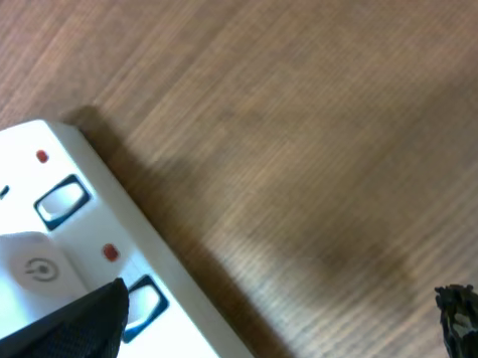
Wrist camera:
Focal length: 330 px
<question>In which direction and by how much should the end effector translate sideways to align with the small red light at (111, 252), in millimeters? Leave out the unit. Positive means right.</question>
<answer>-67</answer>
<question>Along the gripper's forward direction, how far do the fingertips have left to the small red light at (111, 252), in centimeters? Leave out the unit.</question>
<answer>3.0</answer>
